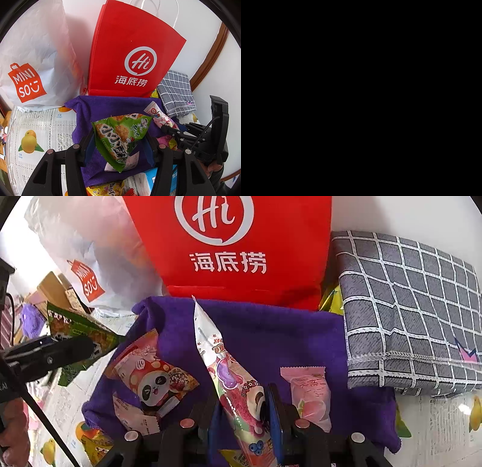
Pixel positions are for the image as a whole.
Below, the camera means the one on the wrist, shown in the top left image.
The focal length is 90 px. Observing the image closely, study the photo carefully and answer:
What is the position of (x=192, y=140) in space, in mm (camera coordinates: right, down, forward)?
(140, 68, 125)

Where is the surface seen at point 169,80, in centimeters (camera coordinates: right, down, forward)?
(24.3, -11.5, 39.0)

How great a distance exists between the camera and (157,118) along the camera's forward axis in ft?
0.637

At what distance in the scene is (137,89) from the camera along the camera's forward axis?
281mm

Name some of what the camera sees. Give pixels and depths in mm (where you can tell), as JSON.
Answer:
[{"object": "blue box", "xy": [152, 177], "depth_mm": 132}, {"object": "green snack packet", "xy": [120, 135], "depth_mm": 94}, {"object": "purple cloth", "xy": [114, 105], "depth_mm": 276}, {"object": "fruit-print table cover", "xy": [37, 135]}, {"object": "white Miniso bag", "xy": [34, 60]}, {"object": "red paper bag", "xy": [132, 50], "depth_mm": 169}]

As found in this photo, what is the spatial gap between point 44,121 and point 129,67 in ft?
0.864

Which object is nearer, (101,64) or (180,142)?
(180,142)

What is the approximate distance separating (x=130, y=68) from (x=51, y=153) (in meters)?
0.220

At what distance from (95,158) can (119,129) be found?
0.126m

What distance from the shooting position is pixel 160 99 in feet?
1.071

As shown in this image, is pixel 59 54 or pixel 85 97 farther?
pixel 85 97

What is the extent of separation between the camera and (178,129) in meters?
0.184

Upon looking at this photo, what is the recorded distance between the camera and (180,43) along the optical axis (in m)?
0.165

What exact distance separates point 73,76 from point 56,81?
0.048m

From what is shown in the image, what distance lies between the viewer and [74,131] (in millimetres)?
187

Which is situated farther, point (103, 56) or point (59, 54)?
point (103, 56)

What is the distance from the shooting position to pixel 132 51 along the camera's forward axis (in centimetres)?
17.3

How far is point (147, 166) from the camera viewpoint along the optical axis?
0.173 meters
